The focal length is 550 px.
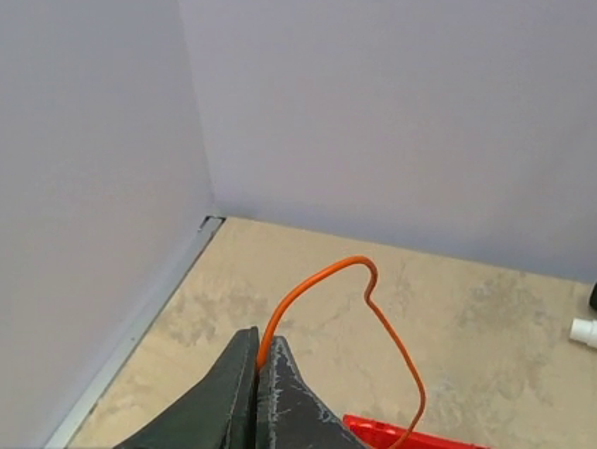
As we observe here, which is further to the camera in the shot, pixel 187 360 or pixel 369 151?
pixel 369 151

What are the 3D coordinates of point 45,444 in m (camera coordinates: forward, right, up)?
(0.576, -0.274, -0.238)

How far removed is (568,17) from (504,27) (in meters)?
0.061

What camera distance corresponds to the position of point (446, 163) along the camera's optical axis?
0.717 metres

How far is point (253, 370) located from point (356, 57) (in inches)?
24.07

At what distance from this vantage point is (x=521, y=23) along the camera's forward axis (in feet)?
1.943

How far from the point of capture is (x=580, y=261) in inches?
28.81

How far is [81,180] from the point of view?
0.591 meters

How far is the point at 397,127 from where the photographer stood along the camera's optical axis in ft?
2.337

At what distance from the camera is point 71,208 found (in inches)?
22.90

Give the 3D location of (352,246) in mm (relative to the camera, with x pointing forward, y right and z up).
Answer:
(796, 77, -32)

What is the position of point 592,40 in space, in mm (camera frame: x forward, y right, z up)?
(579, 303, 190)

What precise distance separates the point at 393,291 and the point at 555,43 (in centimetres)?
34.2

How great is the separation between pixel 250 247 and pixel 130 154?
22.5cm

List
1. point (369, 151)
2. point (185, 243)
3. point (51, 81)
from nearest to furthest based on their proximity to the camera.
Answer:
point (51, 81)
point (369, 151)
point (185, 243)

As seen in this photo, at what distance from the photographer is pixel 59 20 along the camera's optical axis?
532mm

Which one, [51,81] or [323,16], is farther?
[323,16]

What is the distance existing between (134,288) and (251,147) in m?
0.263

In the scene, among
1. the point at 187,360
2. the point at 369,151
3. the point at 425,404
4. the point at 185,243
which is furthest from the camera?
the point at 185,243

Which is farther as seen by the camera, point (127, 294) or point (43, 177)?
point (127, 294)

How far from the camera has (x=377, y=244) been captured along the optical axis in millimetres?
799

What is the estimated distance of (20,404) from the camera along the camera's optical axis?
1.777 ft

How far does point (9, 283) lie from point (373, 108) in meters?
0.463
